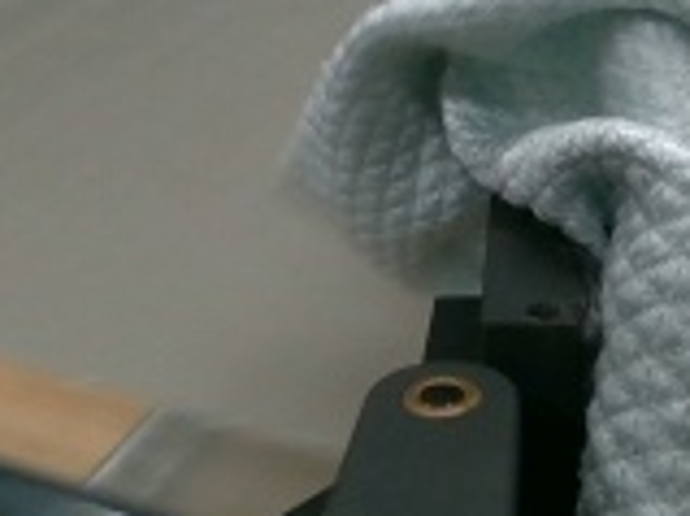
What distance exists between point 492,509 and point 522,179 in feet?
0.117

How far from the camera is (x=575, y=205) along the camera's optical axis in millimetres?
84

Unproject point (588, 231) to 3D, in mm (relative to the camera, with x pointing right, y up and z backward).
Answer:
(22, 2, -83)

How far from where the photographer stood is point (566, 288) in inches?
3.09

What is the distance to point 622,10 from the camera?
0.283 ft

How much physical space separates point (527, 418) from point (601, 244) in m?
0.018

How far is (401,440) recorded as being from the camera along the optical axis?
0.068 metres

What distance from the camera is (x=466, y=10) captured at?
91 mm

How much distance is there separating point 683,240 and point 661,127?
1.4cm

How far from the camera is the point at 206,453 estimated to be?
38.4cm

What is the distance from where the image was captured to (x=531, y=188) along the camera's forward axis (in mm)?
86

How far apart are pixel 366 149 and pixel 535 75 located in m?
0.026

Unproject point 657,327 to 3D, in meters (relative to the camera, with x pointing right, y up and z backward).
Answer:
(0.024, -0.006, -0.072)

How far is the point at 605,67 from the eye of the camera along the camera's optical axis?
87mm
